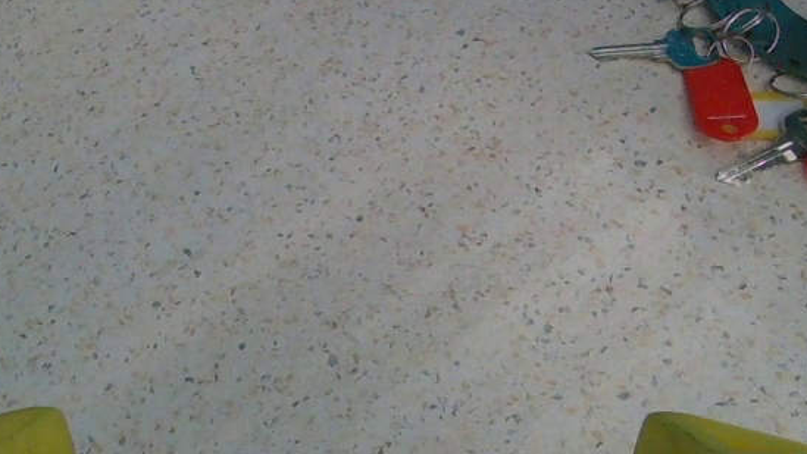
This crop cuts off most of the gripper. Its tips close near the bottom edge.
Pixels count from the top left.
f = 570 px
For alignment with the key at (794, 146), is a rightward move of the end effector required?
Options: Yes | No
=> Yes
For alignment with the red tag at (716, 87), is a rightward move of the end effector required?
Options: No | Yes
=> Yes
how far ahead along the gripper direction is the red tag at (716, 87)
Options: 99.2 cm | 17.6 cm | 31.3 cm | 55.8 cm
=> 17.6 cm
